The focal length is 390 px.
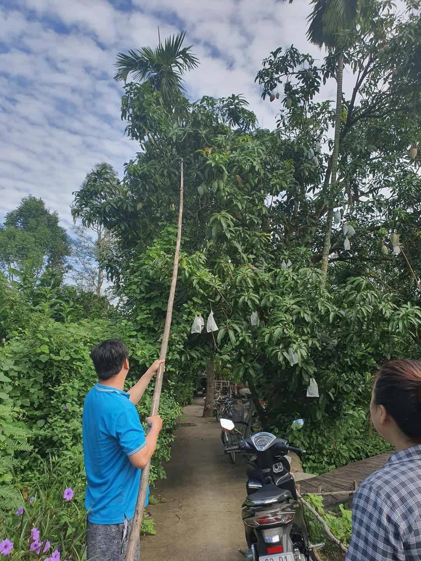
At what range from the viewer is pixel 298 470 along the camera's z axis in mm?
4355

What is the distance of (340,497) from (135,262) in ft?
11.1

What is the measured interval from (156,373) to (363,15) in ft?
20.1

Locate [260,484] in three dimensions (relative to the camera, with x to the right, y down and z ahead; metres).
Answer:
(0.33, 1.33, 2.52)

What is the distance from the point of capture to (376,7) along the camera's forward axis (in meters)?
5.59

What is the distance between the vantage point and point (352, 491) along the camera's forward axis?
3082mm

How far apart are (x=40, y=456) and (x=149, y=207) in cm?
353

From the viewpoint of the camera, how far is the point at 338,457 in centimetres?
518

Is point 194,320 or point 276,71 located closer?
point 194,320

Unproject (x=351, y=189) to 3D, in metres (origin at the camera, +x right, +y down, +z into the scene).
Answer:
(2.35, -1.52, 6.45)

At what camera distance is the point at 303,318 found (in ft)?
13.6

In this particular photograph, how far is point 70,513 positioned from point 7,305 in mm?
2384

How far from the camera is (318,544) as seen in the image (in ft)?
7.96

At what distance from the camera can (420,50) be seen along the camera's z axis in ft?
17.4

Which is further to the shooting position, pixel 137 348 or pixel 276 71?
pixel 276 71

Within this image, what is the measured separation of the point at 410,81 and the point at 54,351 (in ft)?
19.7

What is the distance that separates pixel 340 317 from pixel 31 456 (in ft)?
10.4

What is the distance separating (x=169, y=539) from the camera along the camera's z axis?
347cm

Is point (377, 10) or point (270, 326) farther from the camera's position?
point (377, 10)

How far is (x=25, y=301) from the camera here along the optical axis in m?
4.47

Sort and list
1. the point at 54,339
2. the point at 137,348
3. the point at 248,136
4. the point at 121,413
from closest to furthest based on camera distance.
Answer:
the point at 121,413 < the point at 54,339 < the point at 137,348 < the point at 248,136

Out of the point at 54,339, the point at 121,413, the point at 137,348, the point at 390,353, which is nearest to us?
the point at 121,413

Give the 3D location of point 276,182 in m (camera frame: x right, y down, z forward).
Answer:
(0.96, -1.42, 5.57)
